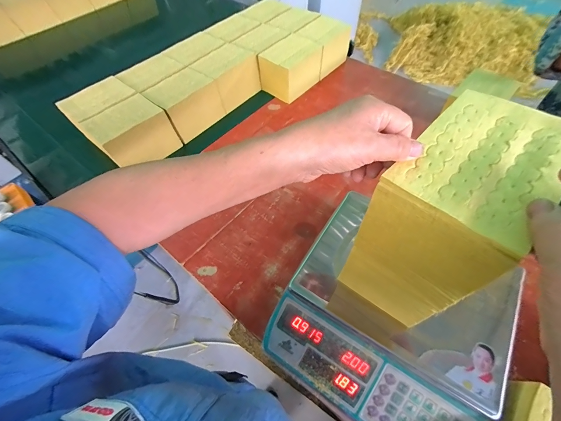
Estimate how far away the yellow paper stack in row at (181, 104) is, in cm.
74.6
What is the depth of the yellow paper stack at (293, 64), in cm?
83.1
